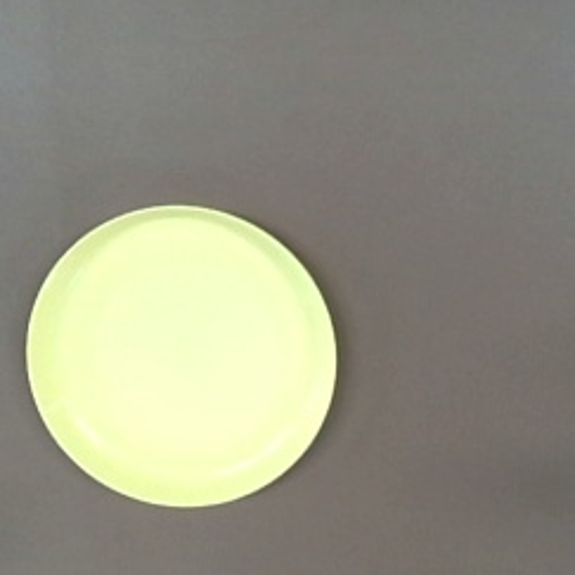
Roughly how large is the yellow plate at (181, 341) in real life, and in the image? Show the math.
Actual size ~ 18.6 cm
Edge pixels: (27, 356), (334, 356)
Apparent size = 334 - 27 = 307 px
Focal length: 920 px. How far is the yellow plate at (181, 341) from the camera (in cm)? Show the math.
Depth = focal length * actual size / apparent size = 920 * 18.6 / 307 = 55.7 cm
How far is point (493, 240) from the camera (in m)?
0.544
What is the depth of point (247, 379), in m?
0.563
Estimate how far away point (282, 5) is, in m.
0.516
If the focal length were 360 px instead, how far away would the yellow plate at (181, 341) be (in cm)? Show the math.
Depth = focal length * actual size / apparent size = 360 * 18.6 / 307 = 21.8 cm
